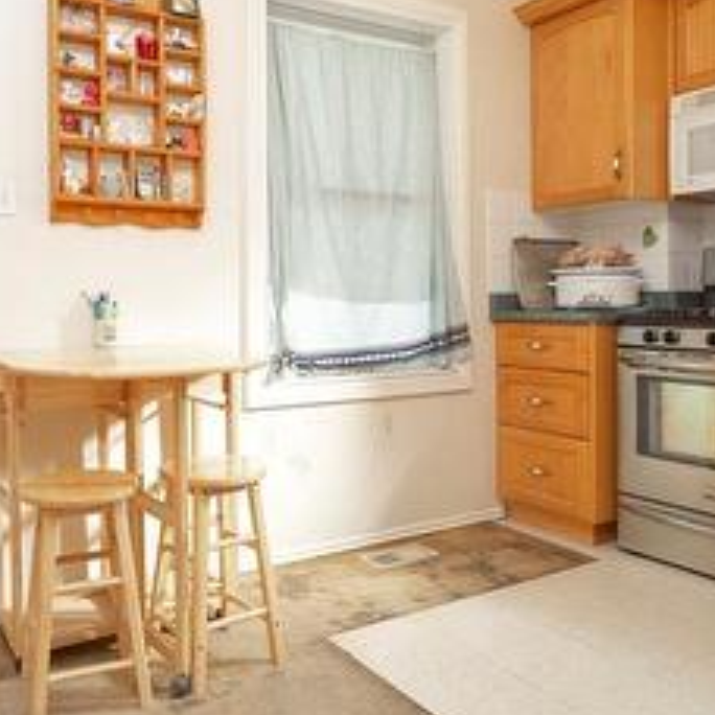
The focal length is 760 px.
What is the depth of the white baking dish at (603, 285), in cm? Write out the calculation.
Endpoints: (552, 287), (642, 287)
Real span ≈ 38.1 cm
Span in the image = 642 − 552 = 90 px
Depth = focal length × real span ÷ span in the image = 760 × 38.1 ÷ 90 = 321.7 cm
